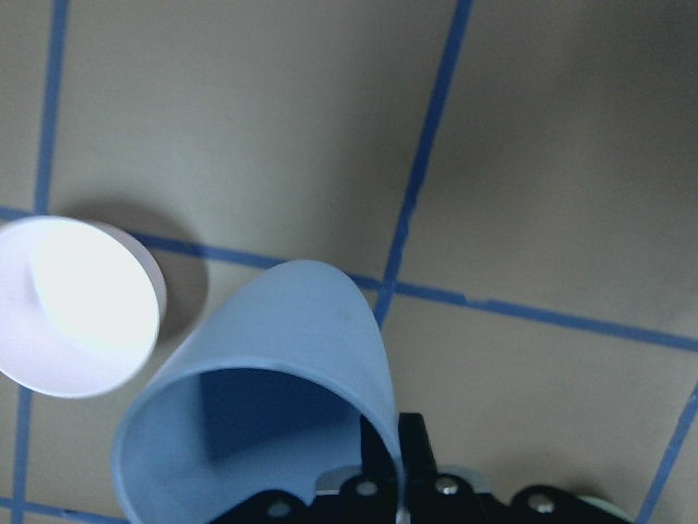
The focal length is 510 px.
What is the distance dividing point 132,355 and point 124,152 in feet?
0.430

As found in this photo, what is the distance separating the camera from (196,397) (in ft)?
0.592

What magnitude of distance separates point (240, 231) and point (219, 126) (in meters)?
0.065

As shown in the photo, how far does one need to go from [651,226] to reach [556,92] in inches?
4.13

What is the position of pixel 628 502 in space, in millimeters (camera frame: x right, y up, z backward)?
(205, -177, -373)

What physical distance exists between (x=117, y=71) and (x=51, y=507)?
32.3 cm

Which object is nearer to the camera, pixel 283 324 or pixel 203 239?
pixel 283 324

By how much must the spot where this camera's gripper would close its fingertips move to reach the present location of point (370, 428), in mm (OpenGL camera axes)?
(-7, 10, 13)

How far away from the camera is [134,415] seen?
0.433 feet

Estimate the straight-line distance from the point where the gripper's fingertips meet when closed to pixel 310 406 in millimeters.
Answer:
56

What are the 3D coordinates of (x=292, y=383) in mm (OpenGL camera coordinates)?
(-26, -52, -219)

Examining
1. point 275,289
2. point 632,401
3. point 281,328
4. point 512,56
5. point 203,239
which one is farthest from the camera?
point 632,401

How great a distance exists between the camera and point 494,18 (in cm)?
28.6

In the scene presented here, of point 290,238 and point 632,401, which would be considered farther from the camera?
point 632,401

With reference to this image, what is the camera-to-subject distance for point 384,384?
15.6 cm

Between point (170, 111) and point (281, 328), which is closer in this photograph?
point (281, 328)

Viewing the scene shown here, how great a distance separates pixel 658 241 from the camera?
32.0 cm

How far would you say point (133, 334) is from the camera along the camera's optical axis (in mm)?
335

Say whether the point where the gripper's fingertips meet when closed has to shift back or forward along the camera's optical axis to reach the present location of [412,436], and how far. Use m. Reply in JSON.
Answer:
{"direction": "back", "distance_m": 0.018}

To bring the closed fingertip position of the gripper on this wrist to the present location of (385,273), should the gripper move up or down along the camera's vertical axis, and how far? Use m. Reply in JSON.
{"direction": "up", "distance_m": 0.051}

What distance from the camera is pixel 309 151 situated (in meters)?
0.307

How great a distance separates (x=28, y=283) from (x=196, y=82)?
6.71 inches

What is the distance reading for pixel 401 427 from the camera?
147 millimetres

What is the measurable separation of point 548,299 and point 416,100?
15.3 centimetres

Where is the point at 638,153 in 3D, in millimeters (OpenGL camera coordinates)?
(173, 67, -305)

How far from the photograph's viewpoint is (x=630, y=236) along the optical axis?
12.55 inches

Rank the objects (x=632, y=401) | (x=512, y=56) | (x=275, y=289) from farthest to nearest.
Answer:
1. (x=632, y=401)
2. (x=512, y=56)
3. (x=275, y=289)
